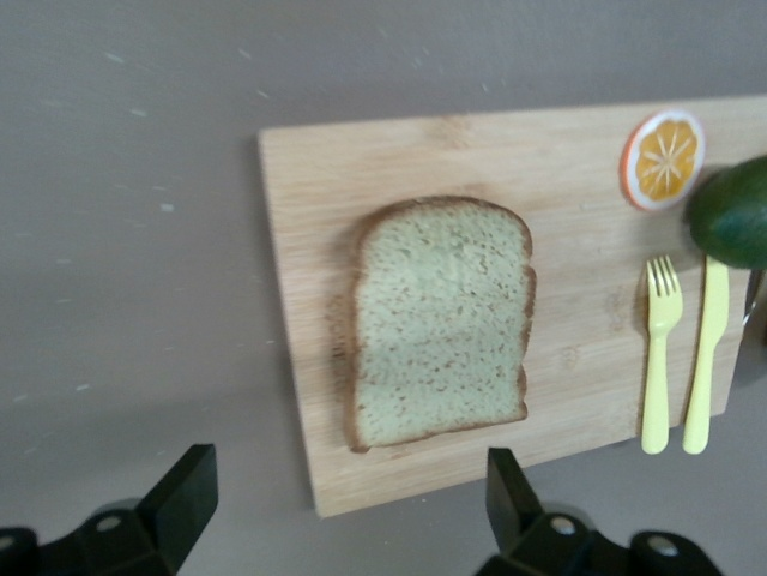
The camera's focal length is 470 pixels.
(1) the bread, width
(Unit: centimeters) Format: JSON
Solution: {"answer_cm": 11}
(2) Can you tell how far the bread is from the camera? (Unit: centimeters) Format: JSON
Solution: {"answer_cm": 26}
